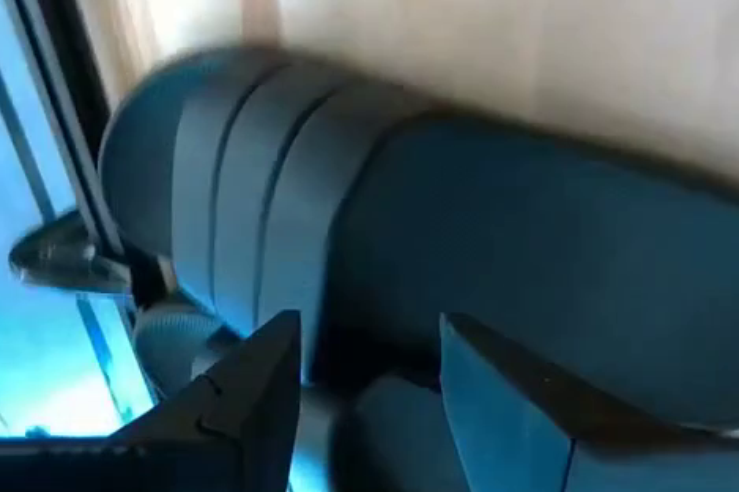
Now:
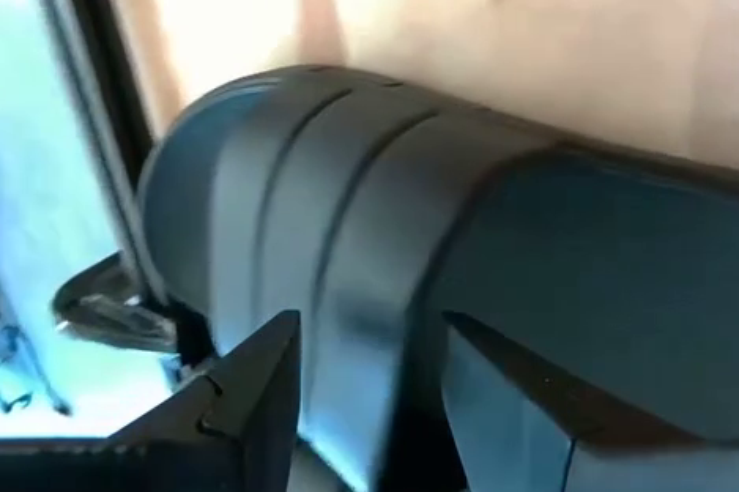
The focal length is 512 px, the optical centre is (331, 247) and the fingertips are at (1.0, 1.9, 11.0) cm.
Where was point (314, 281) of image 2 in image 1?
[259, 226]
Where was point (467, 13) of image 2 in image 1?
[378, 1]
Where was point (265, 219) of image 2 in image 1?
[219, 173]
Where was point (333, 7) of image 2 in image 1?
out of view
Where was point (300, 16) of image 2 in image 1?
out of view
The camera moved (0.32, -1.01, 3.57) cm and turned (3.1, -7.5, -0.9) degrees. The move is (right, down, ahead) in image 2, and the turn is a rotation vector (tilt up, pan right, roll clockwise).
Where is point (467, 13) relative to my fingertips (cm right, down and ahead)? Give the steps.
Match in image 1: (378, 1)
Lens distortion: small
Without the rotation = (378, 1) rotated by (-3.1, 7.5, 0.9) degrees = (448, 31)
Parallax in x = 448 - 467 = -19 px
Pixels from centre = 448 - 331 = 117 px
Depth = (focal length × move right - pixels from centre × move ahead) / parallax = (512 × 0.32 - 117 × 3.57) / (-19) = (163.84 - 417.69) / (-19) = -253.85 / (-19) = 13.4 cm
Right of the camera = (x - centre x) × depth / focal length = (467 - 331) × 13.4 / 512 = 3.6 cm
Down from the camera = (y - centre y) × depth / focal length = (13 - 247) × 13.4 / 512 = -6.1 cm
From the fingertips = (right, down, depth) - fingertips = (3.6, -6.1, 13.4) - (1.0, 1.9, 11.0) = (2.6, -8.0, 2.4) cm
Between the fingers? no
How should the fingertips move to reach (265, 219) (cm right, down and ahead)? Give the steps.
Match in image 1: (219, 173)
Lens distortion: small
Without the rotation = (219, 173) rotated by (-3.1, 7.5, 0.9) degrees = (289, 201)
Parallax in x = 289 - 265 = 24 px
Pixels from centre = 289 - 331 = -42 px
Depth = (focal length × move right - pixels from centre × move ahead) / parallax = (512 × 0.32 - (-42) × 3.57) / 24 = (163.84 - (-149.94)) / 24 = 313.78 / 24 = 13.1 cm
Right of the camera = (x - centre x) × depth / focal length = (265 - 331) × 13.1 / 512 = -1.7 cm
Down from the camera = (y - centre y) × depth / focal length = (219 - 247) × 13.1 / 512 = -0.7 cm
From the fingertips = (right, down, depth) - fingertips = (-1.7, -0.7, 13.1) - (1.0, 1.9, 11.0) = (-2.7, -2.6, 2.1) cm
Between the fingers? no
